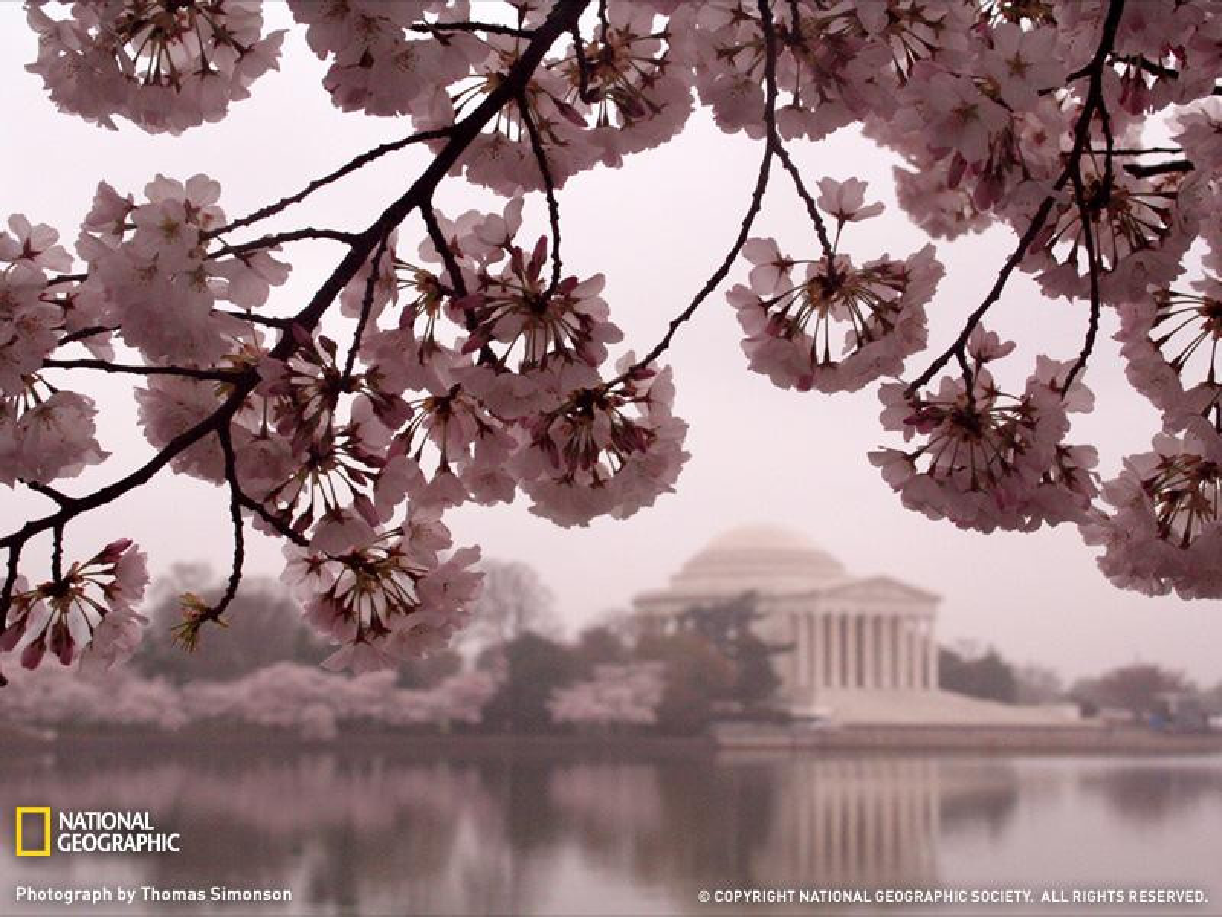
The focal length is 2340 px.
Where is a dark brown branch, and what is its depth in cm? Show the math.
Pixel: (330, 179)
Edge pixels: (205, 237), (449, 127)
Apparent size = sqrt((449 - 205)^2 + (237 - 127)^2) = 268 px
True size: about 14.5 cm
Distance from the camera = focal length * true size / apparent size = 2340 * 14.5 / 268 = 126.6 cm
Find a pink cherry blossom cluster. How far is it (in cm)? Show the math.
Pixel: (990, 447)
Edge pixels: (883, 425), (1095, 460)
Apparent size = sqrt((1095 - 883)^2 + (460 - 425)^2) = 215 px
True size: about 11.7 cm
Distance from the camera = focal length * true size / apparent size = 2340 * 11.7 / 215 = 127.3 cm
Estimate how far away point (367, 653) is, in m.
1.279
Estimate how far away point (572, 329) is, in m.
1.263
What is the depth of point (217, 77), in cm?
128.0
